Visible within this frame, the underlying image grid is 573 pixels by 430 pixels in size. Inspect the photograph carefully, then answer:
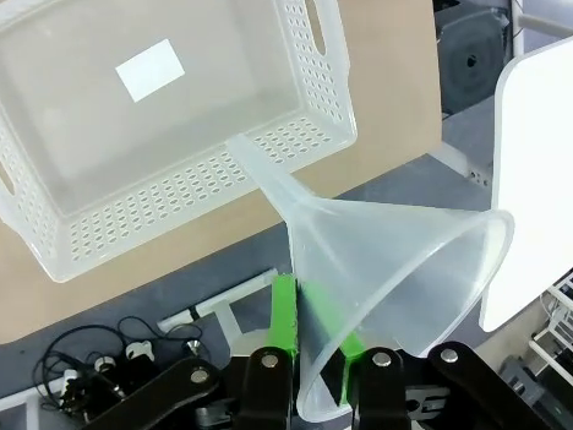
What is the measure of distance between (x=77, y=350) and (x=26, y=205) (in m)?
1.478

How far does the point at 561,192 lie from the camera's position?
750 millimetres

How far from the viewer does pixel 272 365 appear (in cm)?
10.3

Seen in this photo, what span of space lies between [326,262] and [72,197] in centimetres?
32.0

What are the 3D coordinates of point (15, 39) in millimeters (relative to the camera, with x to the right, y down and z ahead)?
(-219, -137, 290)

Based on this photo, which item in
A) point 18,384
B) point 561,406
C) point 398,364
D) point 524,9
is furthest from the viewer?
point 561,406

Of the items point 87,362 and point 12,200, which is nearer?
point 12,200

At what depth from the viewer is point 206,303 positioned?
5.301 ft

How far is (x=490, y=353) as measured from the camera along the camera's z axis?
125.49 inches

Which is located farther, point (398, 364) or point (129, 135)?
point (129, 135)

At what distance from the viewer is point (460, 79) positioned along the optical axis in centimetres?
112.4

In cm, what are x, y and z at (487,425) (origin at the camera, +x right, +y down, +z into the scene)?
(4.5, 4.9, 8.6)

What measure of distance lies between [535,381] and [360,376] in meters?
4.303

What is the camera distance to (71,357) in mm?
1546

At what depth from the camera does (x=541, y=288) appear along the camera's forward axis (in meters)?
0.903

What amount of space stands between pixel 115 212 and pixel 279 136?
166mm

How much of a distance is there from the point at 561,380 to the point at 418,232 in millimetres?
5217

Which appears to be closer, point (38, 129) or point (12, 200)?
point (12, 200)

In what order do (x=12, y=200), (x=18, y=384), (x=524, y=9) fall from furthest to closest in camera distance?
(x=524, y=9) → (x=18, y=384) → (x=12, y=200)

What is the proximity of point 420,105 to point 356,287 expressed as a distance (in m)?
0.430

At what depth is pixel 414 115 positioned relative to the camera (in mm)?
500

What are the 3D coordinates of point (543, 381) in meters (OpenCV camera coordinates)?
(2.766, 1.853, 4.034)

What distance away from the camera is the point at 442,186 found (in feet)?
6.310
